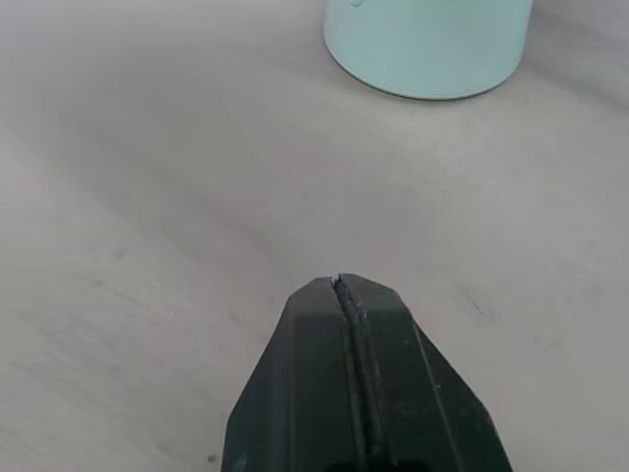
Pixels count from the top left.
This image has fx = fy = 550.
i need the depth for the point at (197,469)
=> Approximately 11.8 cm
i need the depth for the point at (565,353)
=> Approximately 13.9 cm
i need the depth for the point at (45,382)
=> Approximately 12.9 cm
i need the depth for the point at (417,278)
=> Approximately 15.1 cm
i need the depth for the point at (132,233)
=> Approximately 15.7 cm
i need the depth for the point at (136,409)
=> Approximately 12.6 cm
